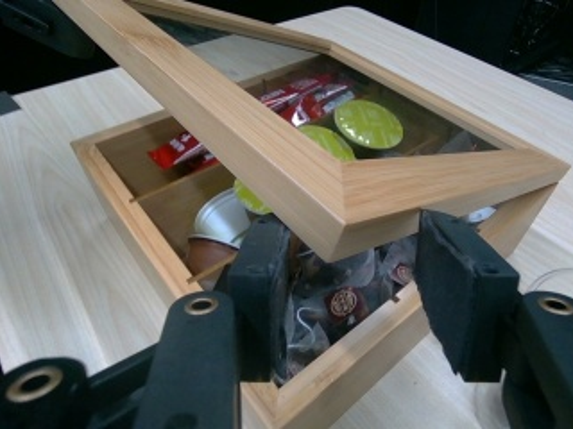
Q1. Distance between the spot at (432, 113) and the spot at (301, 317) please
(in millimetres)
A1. I'd say 180 millimetres.

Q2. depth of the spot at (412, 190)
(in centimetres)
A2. 11.7 centimetres or so.

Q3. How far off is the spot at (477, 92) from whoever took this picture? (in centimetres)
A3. The spot at (477, 92) sits about 46.0 centimetres away.

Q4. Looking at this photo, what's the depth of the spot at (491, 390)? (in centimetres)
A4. Roughly 21.5 centimetres.

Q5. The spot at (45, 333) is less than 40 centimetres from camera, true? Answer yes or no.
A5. yes

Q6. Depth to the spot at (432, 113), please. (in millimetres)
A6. 281 millimetres from the camera.

